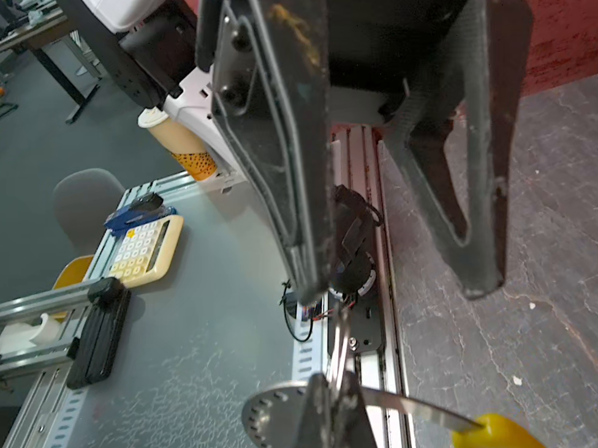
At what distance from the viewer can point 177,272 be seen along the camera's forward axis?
739 millimetres

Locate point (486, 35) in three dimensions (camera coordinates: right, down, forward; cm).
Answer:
(5.4, -5.1, 11.0)

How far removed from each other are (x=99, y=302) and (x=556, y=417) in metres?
0.657

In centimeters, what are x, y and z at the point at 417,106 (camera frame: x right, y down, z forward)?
(4.3, -4.0, 14.4)

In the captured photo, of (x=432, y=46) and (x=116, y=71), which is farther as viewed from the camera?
(x=116, y=71)

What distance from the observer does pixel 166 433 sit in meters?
0.568

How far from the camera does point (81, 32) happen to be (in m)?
0.365

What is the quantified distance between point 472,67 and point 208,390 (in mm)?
545

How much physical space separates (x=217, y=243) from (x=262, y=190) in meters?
0.634

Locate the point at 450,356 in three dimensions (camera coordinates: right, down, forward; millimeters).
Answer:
(168, 133, 468)

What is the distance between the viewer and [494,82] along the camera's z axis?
0.354 ft

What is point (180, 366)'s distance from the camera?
620 mm

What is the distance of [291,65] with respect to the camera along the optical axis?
0.092m

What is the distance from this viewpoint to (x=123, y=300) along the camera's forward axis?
2.403 ft

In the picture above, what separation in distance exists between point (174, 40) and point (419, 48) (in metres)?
0.328

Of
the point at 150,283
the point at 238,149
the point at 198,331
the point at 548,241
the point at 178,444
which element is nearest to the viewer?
the point at 238,149

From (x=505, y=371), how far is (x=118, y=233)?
0.724 m

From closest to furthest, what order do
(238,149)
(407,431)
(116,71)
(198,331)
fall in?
(238,149) < (116,71) < (407,431) < (198,331)

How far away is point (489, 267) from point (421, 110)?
59mm

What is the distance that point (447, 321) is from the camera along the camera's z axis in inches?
19.25

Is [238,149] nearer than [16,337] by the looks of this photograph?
Yes

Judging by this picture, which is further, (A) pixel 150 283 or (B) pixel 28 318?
(B) pixel 28 318

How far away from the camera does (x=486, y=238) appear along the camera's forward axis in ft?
0.350
